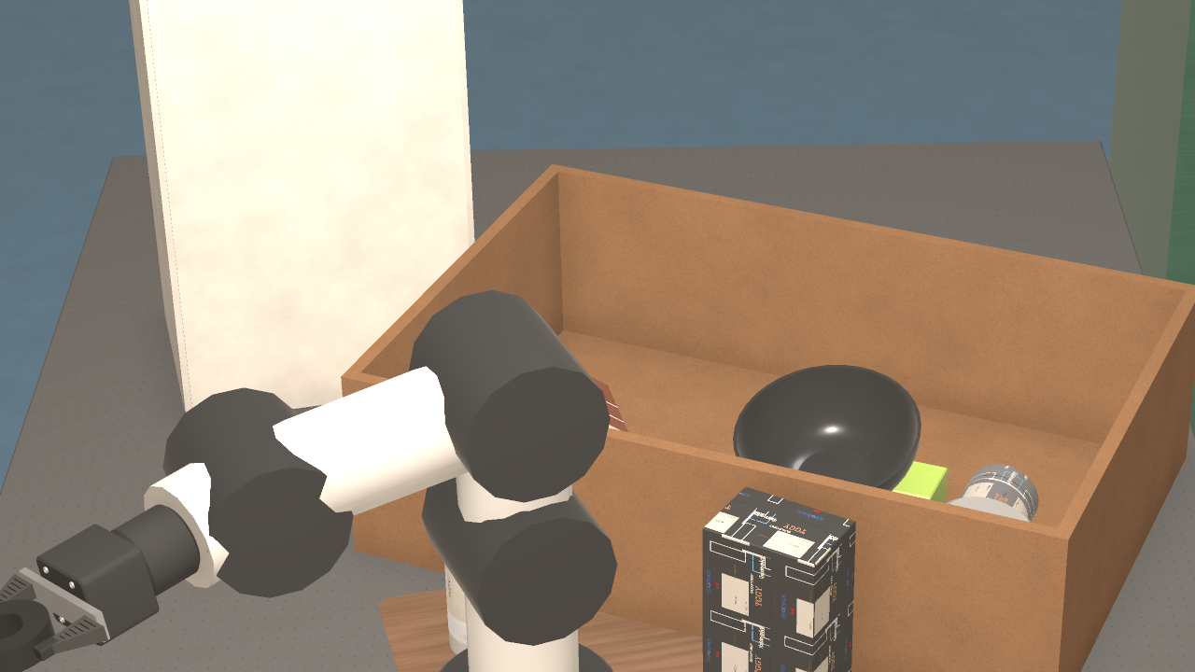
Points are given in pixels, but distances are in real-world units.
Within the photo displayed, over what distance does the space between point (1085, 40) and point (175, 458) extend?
3266mm

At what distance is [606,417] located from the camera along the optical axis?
1986mm

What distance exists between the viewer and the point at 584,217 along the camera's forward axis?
102.14 inches

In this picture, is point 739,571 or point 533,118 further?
point 533,118

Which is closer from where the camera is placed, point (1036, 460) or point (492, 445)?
point (492, 445)

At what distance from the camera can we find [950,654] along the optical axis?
7.090 feet

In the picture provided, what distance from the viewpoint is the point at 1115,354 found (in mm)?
2431

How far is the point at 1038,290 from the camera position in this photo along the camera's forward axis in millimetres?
2432

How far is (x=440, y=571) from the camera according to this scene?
7.680 ft

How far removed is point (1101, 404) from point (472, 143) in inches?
94.98

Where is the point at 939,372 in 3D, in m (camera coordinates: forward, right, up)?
(2.514, 0.302, -0.033)

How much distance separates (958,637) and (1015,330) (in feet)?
1.305

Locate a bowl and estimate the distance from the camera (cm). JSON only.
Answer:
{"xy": [833, 426], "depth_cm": 241.2}

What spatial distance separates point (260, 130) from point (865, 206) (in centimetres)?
71.8

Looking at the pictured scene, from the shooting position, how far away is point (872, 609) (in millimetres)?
2171

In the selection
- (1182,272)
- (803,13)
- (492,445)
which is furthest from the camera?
(803,13)

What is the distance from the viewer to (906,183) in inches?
114.66

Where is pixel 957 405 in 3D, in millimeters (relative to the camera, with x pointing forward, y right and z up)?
(2523, 319, -62)
